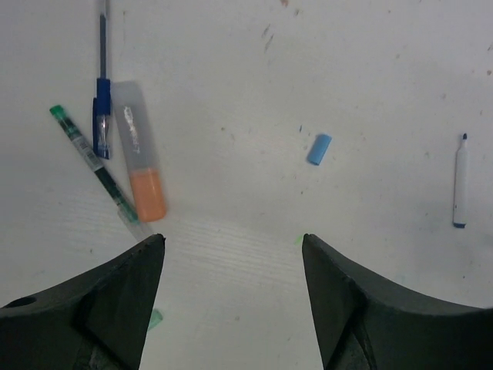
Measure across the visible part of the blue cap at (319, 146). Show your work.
Actual span ≈ 3.2 cm
Edge pixels: (312, 163), (325, 134)
Span in pixels = √((325 − 312)² + (163 − 134)²) = 32 px
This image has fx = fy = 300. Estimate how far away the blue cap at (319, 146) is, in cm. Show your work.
Distance from the camera = focal length × actual span ÷ span in pixels = 300 × 3.2 ÷ 32 = 30.0 cm
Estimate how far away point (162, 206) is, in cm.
25.8
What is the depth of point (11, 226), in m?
0.24
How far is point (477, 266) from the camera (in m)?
0.38
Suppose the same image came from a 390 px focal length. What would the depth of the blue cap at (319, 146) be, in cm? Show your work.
Distance from the camera = focal length × actual span ÷ span in pixels = 390 × 3.2 ÷ 32 = 39.0 cm
